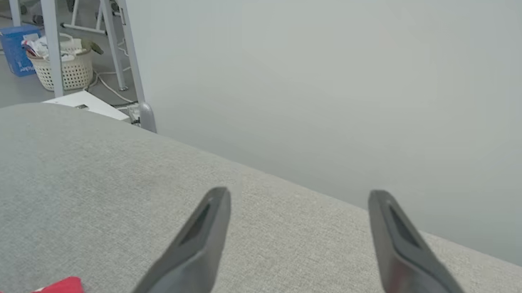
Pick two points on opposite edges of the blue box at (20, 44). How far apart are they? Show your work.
Actual size: about 21.8 cm
Edge pixels: (18, 27), (26, 74)
Size in pixels = sqrt((26 - 18)^2 + (74 - 27)^2) = 48 px
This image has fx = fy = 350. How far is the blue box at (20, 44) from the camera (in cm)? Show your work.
Depth = focal length * actual size / size in pixels = 350 * 21.8 / 48 = 159.0 cm
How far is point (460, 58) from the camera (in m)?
0.431
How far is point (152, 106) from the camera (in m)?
0.862
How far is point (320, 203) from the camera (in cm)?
41.1
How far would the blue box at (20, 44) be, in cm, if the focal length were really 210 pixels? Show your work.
Depth = focal length * actual size / size in pixels = 210 * 21.8 / 48 = 95.4 cm
